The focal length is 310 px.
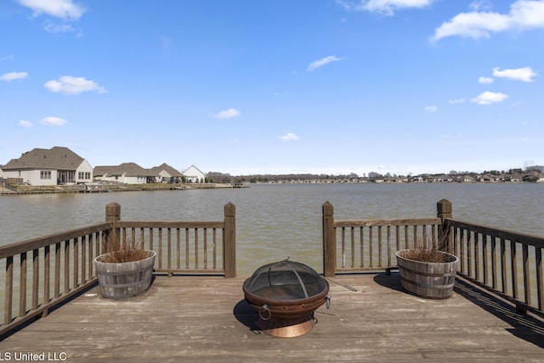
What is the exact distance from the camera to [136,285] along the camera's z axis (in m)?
4.73

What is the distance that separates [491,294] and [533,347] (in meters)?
1.71

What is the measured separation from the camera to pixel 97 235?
552 centimetres

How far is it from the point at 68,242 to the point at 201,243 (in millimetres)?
9697

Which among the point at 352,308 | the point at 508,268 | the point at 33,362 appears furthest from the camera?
the point at 508,268

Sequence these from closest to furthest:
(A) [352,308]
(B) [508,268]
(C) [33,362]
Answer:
(C) [33,362], (A) [352,308], (B) [508,268]

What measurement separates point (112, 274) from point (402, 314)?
13.7ft

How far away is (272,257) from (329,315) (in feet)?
26.2

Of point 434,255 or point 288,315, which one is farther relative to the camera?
point 434,255

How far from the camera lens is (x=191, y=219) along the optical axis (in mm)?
24312

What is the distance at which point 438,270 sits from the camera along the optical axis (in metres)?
4.44

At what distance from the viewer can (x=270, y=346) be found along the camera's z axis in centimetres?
330

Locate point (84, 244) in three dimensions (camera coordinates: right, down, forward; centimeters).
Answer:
(-307, 104, 502)

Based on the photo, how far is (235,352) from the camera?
318 centimetres

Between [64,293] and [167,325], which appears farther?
[64,293]

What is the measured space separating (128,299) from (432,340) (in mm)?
4187

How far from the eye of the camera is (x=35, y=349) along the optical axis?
3302 millimetres

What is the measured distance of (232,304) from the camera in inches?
176

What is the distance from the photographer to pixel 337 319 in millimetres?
3928

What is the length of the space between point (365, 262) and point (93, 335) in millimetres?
9203

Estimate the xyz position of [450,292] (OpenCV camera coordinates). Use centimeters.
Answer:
(267, 167, 455)

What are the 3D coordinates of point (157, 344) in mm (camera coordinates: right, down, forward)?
(-1255, 1800, 3368)
